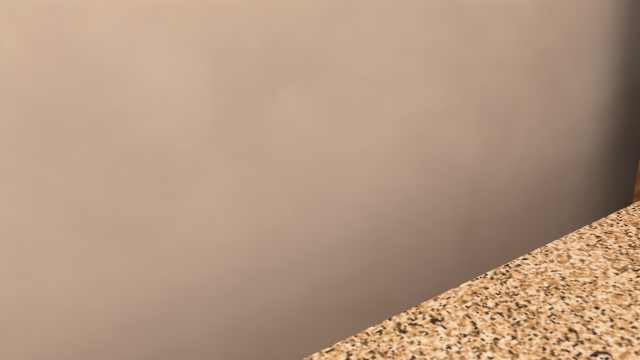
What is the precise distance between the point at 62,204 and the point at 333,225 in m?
0.48

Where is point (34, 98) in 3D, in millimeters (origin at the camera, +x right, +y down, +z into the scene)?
(-382, -109, 699)

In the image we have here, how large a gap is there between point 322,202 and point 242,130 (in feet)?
0.72

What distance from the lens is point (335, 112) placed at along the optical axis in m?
0.93

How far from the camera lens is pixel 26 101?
69.6 cm

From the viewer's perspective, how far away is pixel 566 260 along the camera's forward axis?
392mm

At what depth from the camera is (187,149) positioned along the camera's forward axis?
2.703 ft

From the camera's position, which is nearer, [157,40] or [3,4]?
[3,4]

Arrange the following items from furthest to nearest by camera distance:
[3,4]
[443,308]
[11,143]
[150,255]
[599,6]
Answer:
[599,6]
[150,255]
[11,143]
[3,4]
[443,308]

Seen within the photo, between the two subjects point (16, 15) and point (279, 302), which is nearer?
point (16, 15)

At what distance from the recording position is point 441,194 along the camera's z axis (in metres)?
1.13

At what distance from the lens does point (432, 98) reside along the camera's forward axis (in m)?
1.03

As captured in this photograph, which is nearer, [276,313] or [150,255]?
[150,255]

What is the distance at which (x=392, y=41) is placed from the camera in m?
0.94

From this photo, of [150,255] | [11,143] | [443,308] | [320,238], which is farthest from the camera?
[320,238]

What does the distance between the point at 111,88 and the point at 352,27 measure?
40.3 cm

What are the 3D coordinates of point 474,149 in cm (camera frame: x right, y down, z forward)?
(33.4, -6.6, 113.0)

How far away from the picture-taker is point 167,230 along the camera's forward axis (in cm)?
85.4

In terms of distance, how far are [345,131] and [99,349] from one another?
561 mm

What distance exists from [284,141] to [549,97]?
26.06 inches

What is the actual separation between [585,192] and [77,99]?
48.77 inches

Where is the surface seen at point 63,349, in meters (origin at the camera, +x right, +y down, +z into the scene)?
(-0.411, 0.271, 0.837)

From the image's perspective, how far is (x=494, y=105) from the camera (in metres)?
1.11
